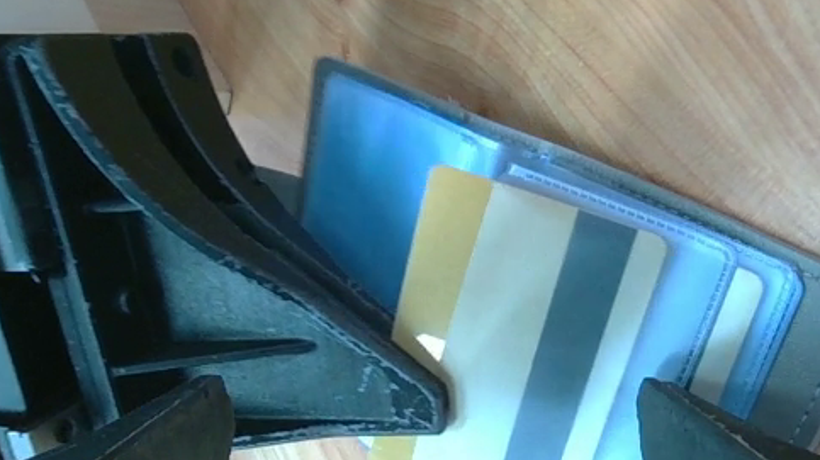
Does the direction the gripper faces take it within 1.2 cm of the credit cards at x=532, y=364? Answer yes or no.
no
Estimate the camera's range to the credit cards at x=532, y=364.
approximately 16.3 cm
